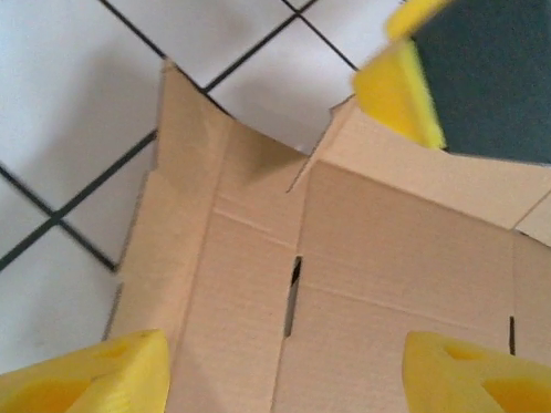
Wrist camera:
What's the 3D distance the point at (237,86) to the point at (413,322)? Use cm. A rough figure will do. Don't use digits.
Sixteen centimetres
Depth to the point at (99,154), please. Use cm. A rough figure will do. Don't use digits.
Twenty centimetres
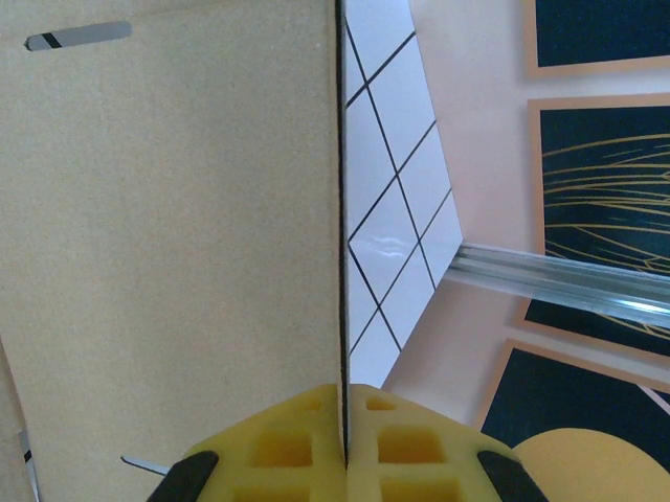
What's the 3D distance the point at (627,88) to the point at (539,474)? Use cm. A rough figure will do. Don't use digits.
Thirty-seven centimetres
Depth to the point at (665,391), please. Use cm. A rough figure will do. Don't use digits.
Forty-two centimetres
